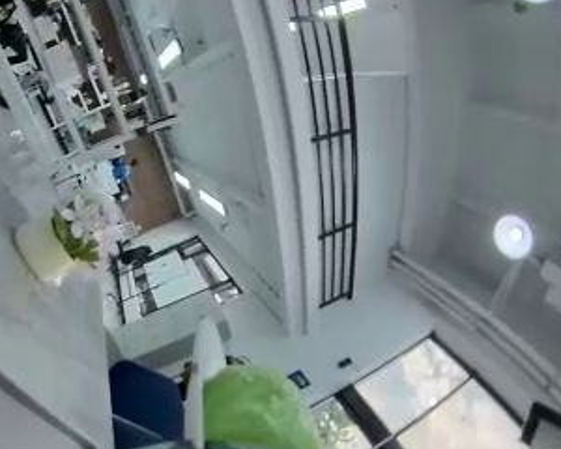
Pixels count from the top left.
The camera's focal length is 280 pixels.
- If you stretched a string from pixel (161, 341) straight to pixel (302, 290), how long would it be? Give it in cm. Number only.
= 223
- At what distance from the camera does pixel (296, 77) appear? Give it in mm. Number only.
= 2882
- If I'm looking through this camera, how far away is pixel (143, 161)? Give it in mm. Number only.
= 5814
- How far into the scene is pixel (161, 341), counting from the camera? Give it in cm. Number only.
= 369
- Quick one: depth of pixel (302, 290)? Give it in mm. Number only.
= 4057
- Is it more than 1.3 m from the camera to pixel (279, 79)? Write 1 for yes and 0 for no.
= 1
